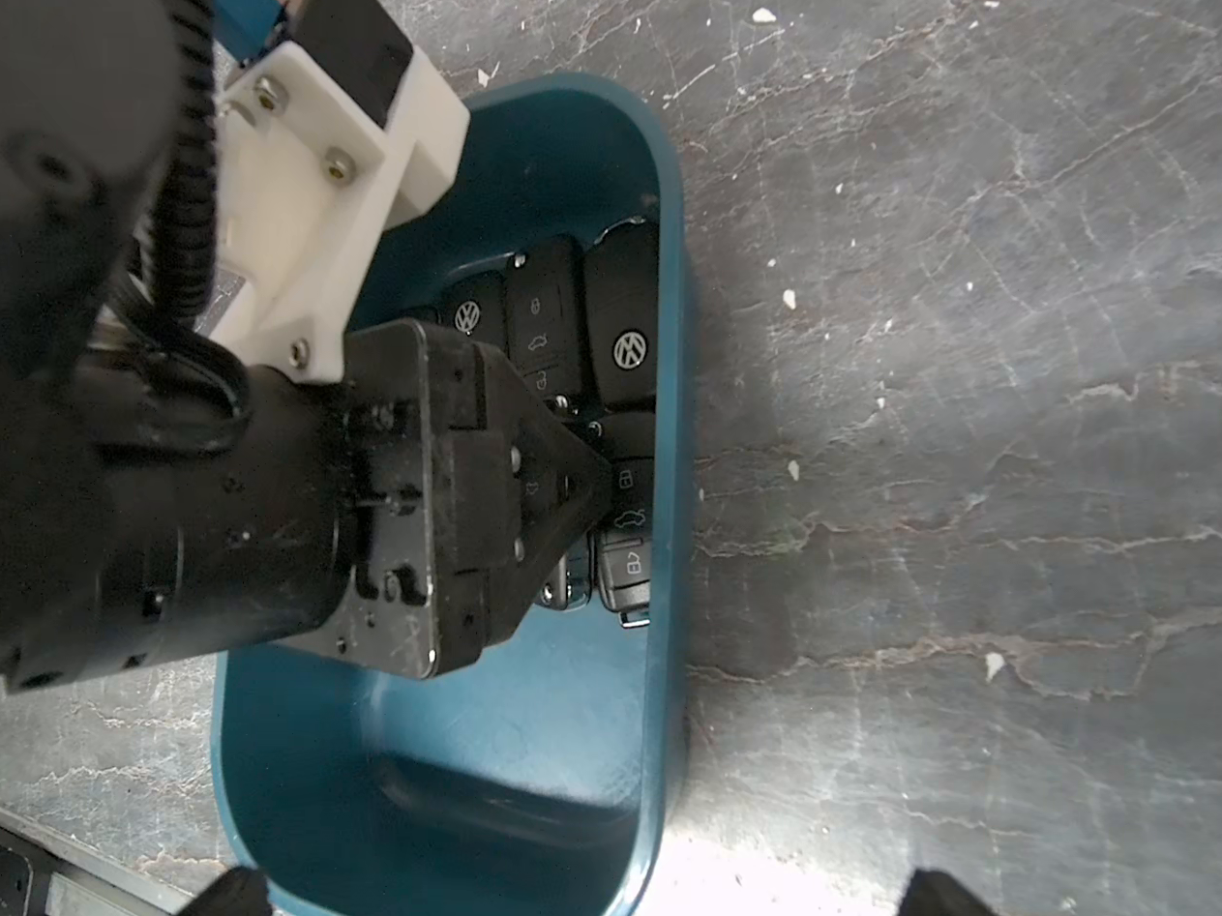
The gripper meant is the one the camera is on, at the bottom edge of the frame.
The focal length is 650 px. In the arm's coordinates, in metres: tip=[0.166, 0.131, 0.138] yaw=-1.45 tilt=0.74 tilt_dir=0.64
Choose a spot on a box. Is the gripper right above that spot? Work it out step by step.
Box: pixel (442, 781)
Going straight down, the gripper lands at: (763, 754)
Error right in the image ≈ -0.125 m
Error up in the image ≈ -0.018 m
Image right, in the arm's axes = (cos(yaw), sin(yaw)) = (cos(-1.45), sin(-1.45)) = (0.121, -0.993)
Image up, in the arm's axes = (-sin(yaw), cos(yaw)) = (0.993, 0.121)
Move = error right * image right + error up * image up = -0.125 * (0.121, -0.993) + (-0.018) * (0.993, 0.121) = (-0.033, 0.122) m
Goal = tip + move = (0.166, 0.131) + (-0.033, 0.122) = (0.133, 0.253) m
Distance to move = sqrt((-0.033)^2 + 0.122^2) = 0.126 m
Lined up (within 0.02 m)? 0.126 >= 0.02, so no
